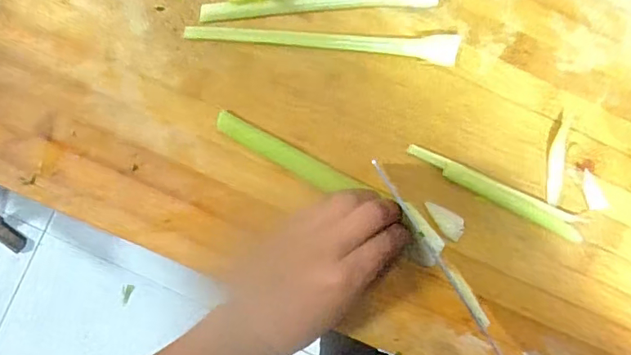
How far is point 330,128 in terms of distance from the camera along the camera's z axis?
1.125 feet

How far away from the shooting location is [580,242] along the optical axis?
1.140 feet

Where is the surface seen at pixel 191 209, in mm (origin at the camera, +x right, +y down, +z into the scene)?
(-83, 22, 337)

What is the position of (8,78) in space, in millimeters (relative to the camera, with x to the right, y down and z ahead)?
(-198, -64, 325)

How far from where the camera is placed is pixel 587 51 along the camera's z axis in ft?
1.125

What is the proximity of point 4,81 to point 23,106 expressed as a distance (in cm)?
2.0

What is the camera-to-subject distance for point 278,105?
1.107 ft

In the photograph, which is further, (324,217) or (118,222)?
(118,222)

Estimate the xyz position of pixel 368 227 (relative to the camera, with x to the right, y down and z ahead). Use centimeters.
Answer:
(3.0, 2.9, 28.9)

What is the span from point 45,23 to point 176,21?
0.271 feet

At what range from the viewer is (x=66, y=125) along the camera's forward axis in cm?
33.1

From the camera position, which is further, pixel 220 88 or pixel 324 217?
pixel 220 88

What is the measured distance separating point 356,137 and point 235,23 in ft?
0.359

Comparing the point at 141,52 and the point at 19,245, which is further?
the point at 19,245

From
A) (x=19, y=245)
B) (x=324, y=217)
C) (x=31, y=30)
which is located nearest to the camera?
(x=324, y=217)

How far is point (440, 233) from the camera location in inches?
13.48

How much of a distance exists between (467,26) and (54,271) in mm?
1049

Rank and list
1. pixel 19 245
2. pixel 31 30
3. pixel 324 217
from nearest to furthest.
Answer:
pixel 324 217, pixel 31 30, pixel 19 245

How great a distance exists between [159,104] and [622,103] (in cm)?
31.3

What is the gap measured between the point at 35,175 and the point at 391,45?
0.250 m

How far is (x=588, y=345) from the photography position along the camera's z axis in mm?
351

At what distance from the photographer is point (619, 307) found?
13.84 inches

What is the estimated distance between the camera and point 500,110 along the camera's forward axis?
34.6 centimetres
